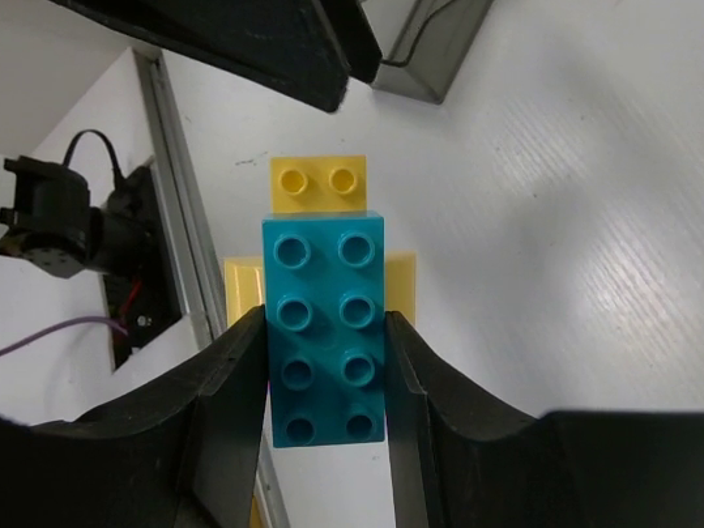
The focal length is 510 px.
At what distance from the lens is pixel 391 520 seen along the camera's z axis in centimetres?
33.4

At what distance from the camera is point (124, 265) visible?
50.3cm

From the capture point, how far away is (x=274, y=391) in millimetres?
132

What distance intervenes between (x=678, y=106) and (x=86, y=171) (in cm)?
62.7

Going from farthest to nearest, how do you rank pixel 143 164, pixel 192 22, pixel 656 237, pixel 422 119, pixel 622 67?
pixel 143 164
pixel 422 119
pixel 622 67
pixel 656 237
pixel 192 22

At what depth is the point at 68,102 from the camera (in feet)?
2.262

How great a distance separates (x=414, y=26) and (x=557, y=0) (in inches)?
4.38

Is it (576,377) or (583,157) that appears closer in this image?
(576,377)

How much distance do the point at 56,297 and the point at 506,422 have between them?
2.200 ft

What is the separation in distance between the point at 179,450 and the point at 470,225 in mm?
303

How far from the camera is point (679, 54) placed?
0.301m

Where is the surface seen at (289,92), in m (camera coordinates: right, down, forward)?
(-0.018, -0.049, 0.145)

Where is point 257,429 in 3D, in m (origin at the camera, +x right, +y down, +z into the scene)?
(-0.023, 0.040, 0.125)

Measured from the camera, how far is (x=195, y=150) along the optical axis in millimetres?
538

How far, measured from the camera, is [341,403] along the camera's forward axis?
133 millimetres

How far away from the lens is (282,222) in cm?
12.8

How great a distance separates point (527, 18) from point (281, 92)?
28.7 centimetres

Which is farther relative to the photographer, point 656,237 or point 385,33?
point 385,33

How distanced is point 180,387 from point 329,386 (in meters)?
0.051

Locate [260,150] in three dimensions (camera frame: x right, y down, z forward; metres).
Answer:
(-0.086, -0.107, 0.481)

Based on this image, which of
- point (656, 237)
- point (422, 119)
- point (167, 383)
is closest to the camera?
point (167, 383)

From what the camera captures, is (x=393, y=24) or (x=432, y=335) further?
(x=393, y=24)

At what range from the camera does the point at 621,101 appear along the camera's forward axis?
0.313 meters
